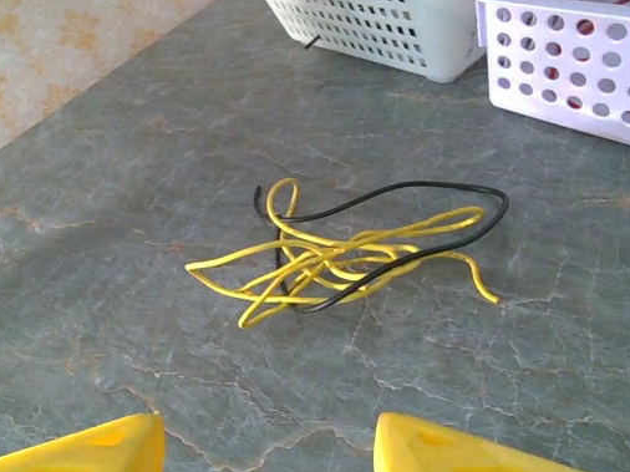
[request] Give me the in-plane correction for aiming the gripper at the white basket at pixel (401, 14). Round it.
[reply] Right: 9 centimeters and up: 7 centimeters.
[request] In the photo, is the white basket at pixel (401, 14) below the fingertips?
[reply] No.
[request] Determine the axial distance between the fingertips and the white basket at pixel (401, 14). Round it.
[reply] 29 centimeters.
